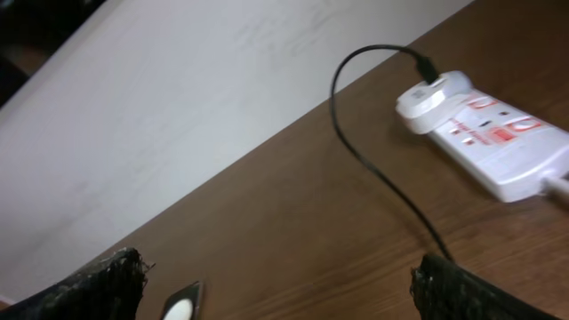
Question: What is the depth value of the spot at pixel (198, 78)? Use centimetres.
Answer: 57.9 cm

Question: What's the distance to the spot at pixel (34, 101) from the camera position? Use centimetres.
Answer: 58.5 cm

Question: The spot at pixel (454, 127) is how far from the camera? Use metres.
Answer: 0.291 m

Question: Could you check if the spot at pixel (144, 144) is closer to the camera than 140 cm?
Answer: yes

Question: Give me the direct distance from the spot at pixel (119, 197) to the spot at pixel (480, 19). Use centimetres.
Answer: 83.4 cm

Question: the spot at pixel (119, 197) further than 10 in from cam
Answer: yes

